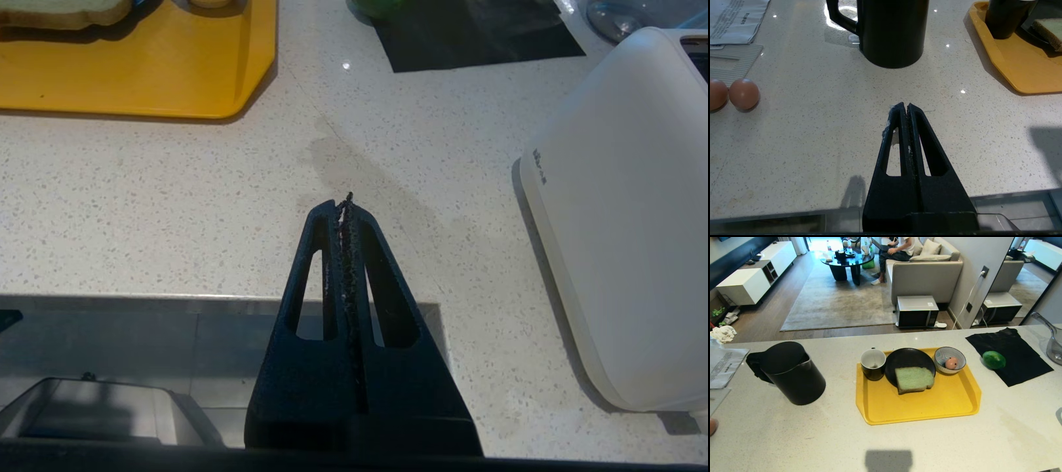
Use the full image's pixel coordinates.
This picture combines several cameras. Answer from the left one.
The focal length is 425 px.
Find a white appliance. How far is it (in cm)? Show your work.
Pixel: (630, 217)
Endpoints: (617, 45), (617, 407)
Size in pixels = 407 - 45 = 362 px
Actual size ≈ 24.4 cm
Depth = focal length × actual size / size in pixels = 425 × 24.4 / 362 = 28.6 cm
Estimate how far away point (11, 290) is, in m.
0.313
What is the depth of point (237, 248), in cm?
34.6
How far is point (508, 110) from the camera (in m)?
0.448
